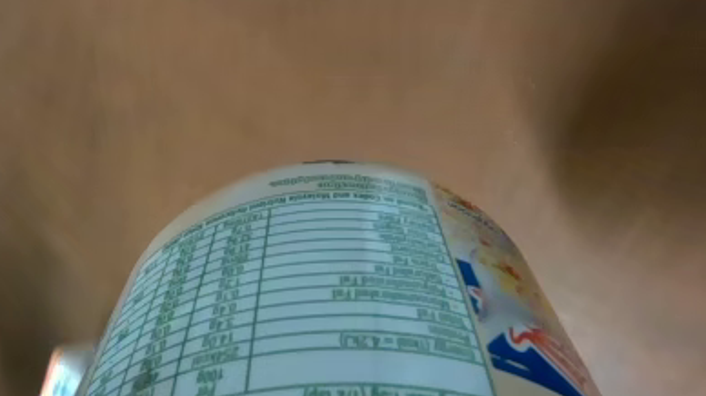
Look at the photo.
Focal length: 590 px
<question>Quick sanity check: the spot at <255, 286> more than 6in out from the camera? True or false?</question>
<answer>false</answer>
<question>Need the closer of the spot at <242, 333> and the spot at <97, 326> to the camera.</question>
<answer>the spot at <242, 333></answer>
<question>In this picture, how far from the camera is the spot at <181, 122>?</question>
<answer>about 9.5in</answer>
<question>The spot at <530, 157> or the spot at <344, 122>, farther from camera?</question>
<answer>the spot at <344, 122></answer>
<question>Let me know the depth of the spot at <91, 242>.</question>
<answer>about 10.6in</answer>
